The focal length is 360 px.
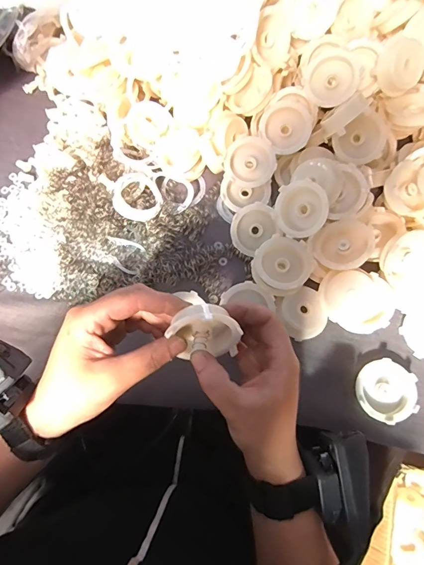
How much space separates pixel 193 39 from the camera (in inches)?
15.10

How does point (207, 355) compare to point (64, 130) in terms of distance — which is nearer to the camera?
point (207, 355)

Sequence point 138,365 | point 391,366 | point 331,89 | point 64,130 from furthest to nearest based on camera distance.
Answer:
point 64,130
point 331,89
point 391,366
point 138,365

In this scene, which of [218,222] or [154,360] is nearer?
[154,360]

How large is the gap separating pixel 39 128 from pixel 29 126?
1.7 centimetres

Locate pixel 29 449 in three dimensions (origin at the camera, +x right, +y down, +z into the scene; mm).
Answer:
(-120, 110, 237)

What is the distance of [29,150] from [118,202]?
146 millimetres

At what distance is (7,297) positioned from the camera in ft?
1.27

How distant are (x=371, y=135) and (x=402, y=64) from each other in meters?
0.07

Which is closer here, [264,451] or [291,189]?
[264,451]

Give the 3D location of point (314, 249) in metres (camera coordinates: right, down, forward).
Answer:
(0.099, -0.032, 0.351)

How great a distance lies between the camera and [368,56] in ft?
1.21

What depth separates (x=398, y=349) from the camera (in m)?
0.36

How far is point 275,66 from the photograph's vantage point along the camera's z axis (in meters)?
0.40

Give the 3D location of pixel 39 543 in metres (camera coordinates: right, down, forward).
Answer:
(-0.138, 0.209, 0.290)

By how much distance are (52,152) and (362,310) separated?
39.2 cm

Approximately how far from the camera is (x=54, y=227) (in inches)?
15.61

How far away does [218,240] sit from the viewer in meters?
0.40

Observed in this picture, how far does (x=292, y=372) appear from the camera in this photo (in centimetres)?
25.4

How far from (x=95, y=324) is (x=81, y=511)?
22.7 cm

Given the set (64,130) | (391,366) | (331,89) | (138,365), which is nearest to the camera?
(138,365)

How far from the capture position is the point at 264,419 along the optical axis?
24.4 centimetres

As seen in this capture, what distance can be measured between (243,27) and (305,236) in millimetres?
226
